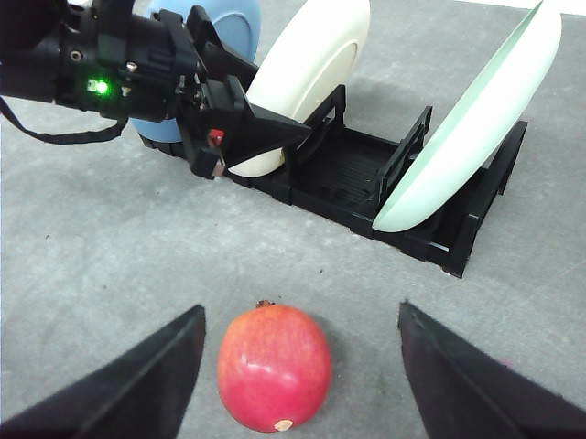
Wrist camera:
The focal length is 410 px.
Query: Need depth of the pomegranate from the camera.
Result: Around 25.1 centimeters
Query: distance camera the spot at column 566, row 252
Result: Around 35.0 centimeters
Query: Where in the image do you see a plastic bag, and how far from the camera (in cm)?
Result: I don't see any plastic bag in this image.
